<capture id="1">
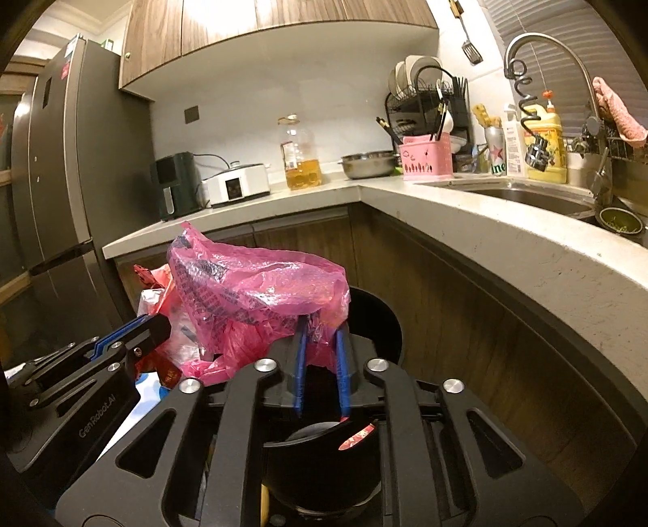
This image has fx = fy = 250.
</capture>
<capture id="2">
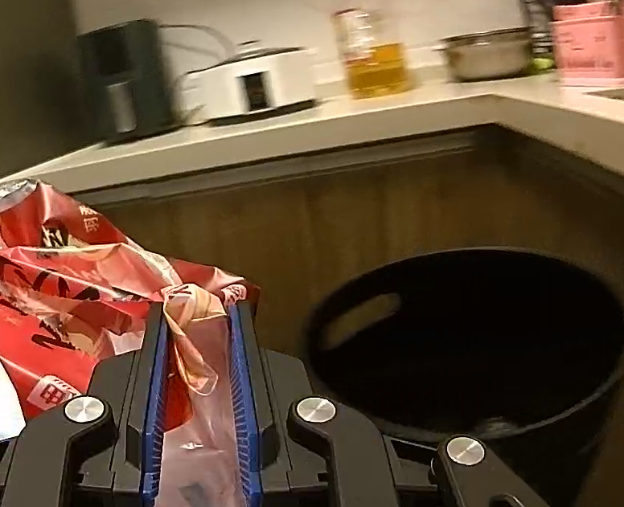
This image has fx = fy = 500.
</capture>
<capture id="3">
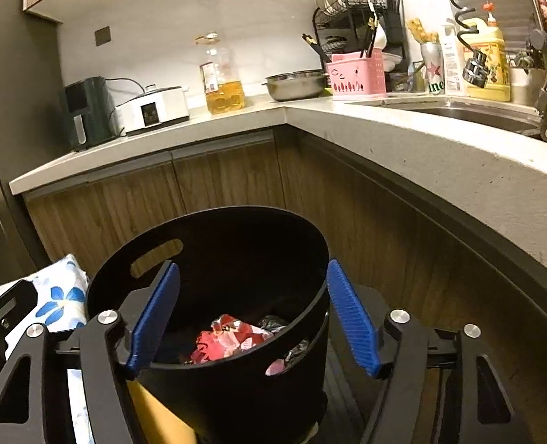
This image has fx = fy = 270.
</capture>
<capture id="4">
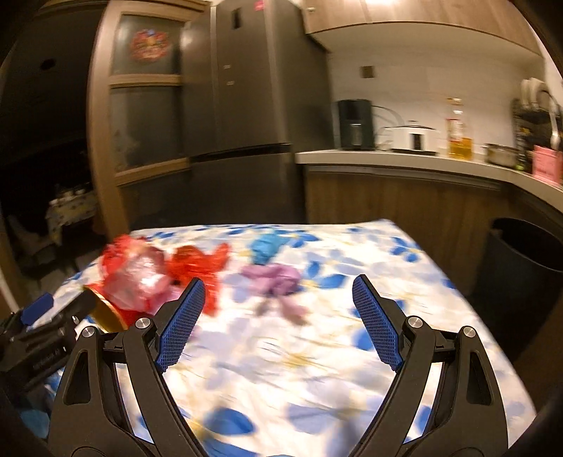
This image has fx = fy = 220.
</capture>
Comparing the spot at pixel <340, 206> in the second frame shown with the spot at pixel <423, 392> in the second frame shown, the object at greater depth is the spot at pixel <340, 206> in the second frame shown.
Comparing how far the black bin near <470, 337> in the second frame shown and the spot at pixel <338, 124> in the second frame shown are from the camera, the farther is the spot at pixel <338, 124> in the second frame shown.
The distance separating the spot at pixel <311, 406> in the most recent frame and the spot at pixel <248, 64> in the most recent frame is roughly 1110 mm.
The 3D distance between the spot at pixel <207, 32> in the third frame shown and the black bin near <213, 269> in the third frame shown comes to 1173 mm.
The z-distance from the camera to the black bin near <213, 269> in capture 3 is 351 mm.
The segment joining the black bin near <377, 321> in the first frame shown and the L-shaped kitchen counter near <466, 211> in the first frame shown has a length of 146 mm.
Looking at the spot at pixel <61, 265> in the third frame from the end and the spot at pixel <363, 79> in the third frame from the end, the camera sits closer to the spot at pixel <61, 265> in the third frame from the end.
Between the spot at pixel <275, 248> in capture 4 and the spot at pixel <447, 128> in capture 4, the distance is 1152 mm.
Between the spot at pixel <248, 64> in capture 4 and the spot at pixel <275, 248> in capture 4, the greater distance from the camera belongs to the spot at pixel <248, 64> in capture 4.
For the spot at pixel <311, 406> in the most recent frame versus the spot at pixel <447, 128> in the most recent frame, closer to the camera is the spot at pixel <311, 406> in the most recent frame.
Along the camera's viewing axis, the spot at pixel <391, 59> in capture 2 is 1074 mm out.
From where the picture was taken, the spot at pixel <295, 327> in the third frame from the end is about 943 mm away.
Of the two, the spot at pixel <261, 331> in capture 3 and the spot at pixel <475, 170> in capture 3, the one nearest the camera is the spot at pixel <475, 170> in capture 3.
